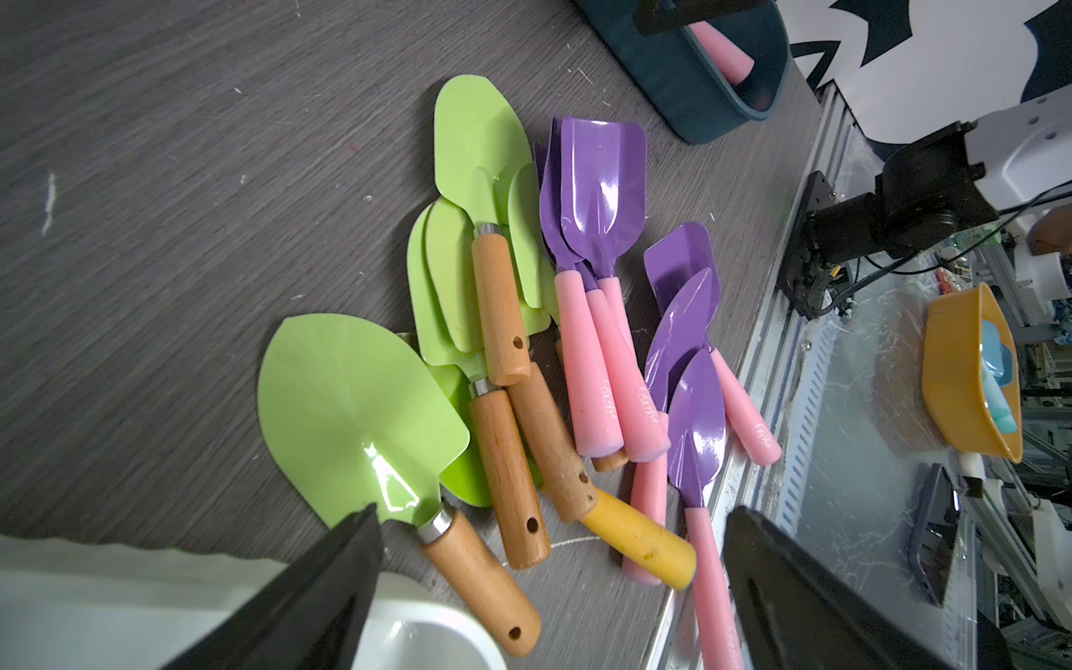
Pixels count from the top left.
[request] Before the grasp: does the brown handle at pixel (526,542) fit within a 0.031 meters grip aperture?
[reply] Yes.
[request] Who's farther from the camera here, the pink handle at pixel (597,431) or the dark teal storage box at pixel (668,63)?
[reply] The dark teal storage box.
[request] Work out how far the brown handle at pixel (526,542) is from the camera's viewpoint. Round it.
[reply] 17 centimeters.
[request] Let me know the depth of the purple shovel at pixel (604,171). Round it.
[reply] 26 centimeters.
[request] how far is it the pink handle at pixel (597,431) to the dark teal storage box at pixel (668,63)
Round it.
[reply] 28 centimeters.
